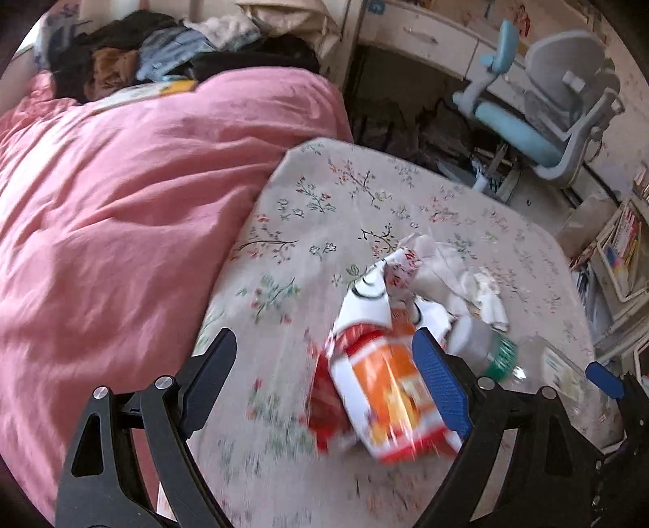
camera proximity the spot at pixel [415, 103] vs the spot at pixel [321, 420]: the spot at pixel [321, 420]
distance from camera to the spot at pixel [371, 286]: 14.8 cm
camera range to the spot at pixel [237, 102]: 26.3 cm
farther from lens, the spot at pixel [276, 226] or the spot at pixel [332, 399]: the spot at pixel [276, 226]
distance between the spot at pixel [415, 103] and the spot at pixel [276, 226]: 134.4 cm
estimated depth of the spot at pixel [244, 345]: 14.2 cm
